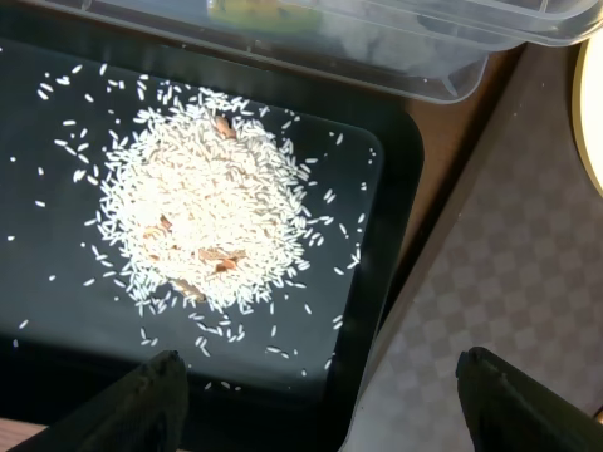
- Is the shallow black rectangular tray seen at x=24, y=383 to your left, gripper-wise?
[a] No [b] Yes
- b
- Forward gap along the approach axis between gripper tips and the shallow black rectangular tray?
[a] 18.6 centimeters [b] 8.9 centimeters
- b
